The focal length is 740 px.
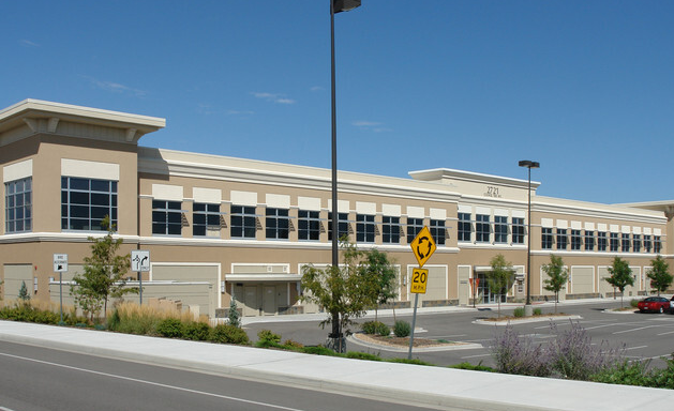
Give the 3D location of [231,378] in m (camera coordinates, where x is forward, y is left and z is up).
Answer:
(15.58, 2.22, -3.66)

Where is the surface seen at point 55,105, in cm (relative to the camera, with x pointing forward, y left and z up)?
(3664, 1394, 495)

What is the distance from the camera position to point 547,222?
71335 millimetres

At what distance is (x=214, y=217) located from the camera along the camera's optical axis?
146ft

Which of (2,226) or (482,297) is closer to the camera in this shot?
(2,226)

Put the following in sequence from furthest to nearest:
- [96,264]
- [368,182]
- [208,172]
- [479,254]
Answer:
[479,254] > [368,182] > [208,172] > [96,264]

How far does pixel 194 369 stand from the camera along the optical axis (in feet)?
55.6

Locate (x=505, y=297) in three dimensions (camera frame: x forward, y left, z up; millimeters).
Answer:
(64316, -14742, -8032)

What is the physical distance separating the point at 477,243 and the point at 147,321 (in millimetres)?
41994

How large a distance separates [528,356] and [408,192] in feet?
134

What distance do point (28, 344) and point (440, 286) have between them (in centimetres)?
3996

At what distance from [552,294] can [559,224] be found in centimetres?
742

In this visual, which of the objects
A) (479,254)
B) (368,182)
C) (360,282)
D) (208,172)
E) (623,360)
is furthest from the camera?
(479,254)

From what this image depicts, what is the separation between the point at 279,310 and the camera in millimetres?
47711

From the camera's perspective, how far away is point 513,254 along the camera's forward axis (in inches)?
2621

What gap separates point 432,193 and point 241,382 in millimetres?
44374

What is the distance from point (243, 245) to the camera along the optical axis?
4528 centimetres

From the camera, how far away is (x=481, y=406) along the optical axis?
11715 mm

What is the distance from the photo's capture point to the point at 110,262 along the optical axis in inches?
1214

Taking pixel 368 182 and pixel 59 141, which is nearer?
pixel 59 141

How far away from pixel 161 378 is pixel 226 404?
11.9ft

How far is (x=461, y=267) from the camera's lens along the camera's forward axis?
60.8m
